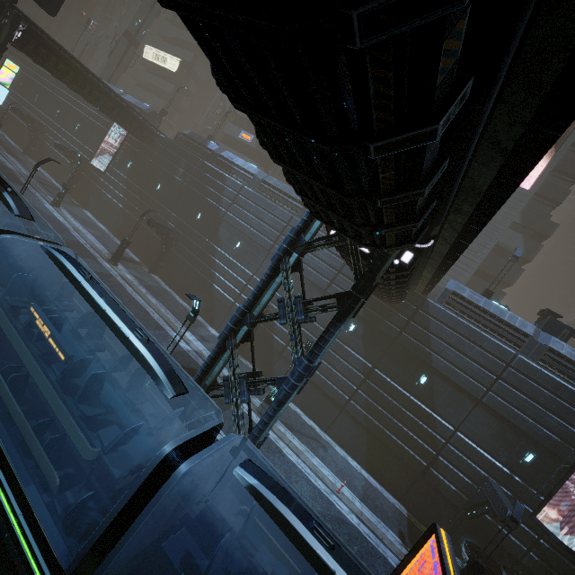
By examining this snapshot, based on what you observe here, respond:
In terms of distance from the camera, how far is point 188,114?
173 feet

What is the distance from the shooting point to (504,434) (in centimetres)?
1714

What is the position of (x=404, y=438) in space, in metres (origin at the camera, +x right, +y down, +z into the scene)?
(7.64, 9.86, 18.73)

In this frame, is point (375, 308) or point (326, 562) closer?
point (326, 562)

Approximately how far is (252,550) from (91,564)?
3002mm

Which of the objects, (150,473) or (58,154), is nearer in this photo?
(150,473)

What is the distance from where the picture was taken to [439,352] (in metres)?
18.8

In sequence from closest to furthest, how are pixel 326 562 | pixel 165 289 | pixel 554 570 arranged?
1. pixel 326 562
2. pixel 554 570
3. pixel 165 289

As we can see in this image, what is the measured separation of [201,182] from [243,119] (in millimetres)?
17826

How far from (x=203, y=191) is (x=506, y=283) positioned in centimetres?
3252

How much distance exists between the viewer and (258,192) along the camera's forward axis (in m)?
26.0

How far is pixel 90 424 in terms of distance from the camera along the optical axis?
20.7ft

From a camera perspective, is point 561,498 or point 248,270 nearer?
point 561,498

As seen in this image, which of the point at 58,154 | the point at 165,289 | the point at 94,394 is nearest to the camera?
the point at 94,394

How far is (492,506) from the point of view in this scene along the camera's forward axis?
14.9 meters

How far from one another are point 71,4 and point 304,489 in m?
102

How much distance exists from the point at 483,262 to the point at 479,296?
14592 mm

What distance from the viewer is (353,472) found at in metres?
18.3

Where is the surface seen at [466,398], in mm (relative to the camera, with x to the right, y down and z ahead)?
(11261, 6971, 18062)

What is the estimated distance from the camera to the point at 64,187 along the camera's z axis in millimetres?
27547

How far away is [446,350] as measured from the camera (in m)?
18.7

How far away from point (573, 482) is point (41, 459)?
24.1m

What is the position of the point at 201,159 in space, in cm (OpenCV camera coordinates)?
(-853, -1273, 2859)
